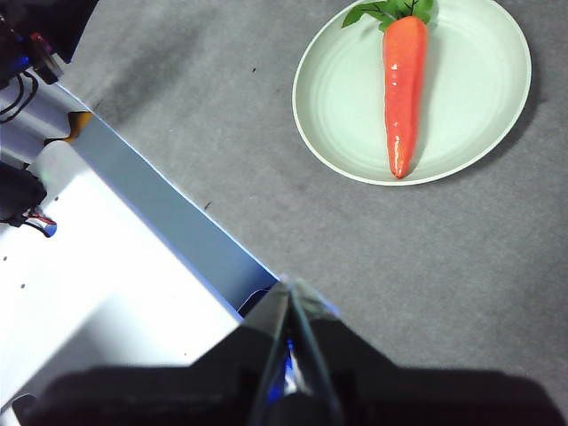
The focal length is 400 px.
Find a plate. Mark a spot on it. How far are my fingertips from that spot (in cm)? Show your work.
Where the fingertips would meet: at (290, 288), depth ≈ 13.4 cm
Plate: at (477, 59), depth ≈ 34.9 cm
Forward = object depth − fingertip depth = 34.9 − 13.4 = 21.5 cm
Right of the fingertips ≈ 16.2 cm
Down from the fingertips ≈ -15.8 cm
Total distance = √(forward² + right² + down²) = √(21.5² + 16.2² + (-15.8)²) = 31.2 cm
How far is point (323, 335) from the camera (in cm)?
9.1
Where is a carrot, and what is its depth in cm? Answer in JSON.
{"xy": [403, 19], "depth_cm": 34.0}
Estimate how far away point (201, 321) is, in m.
0.379
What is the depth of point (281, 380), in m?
0.113
